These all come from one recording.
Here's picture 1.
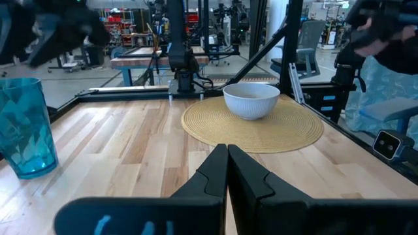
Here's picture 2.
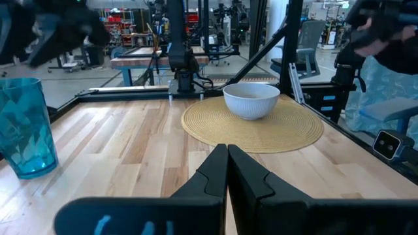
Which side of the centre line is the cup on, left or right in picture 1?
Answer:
Left.
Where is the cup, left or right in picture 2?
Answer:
Left.
